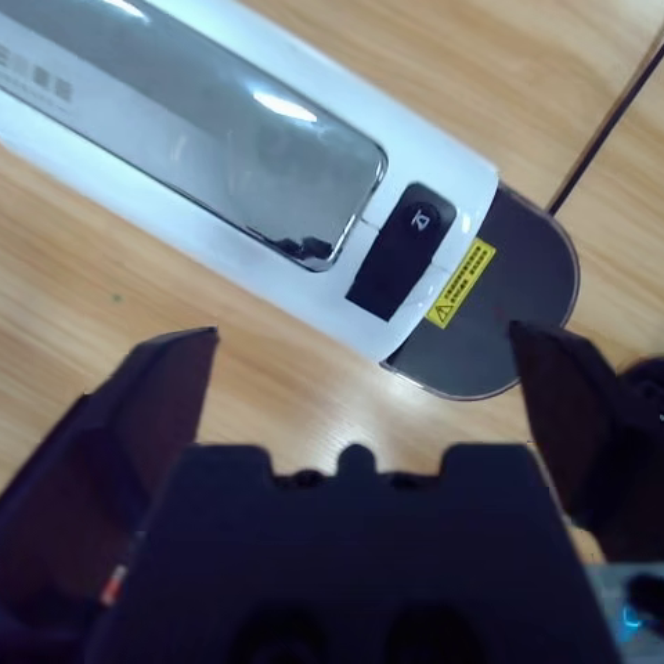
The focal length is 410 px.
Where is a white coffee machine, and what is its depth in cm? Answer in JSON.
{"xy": [186, 194], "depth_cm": 14.8}
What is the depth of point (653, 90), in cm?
32.9
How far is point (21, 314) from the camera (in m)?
0.377
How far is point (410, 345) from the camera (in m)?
0.208
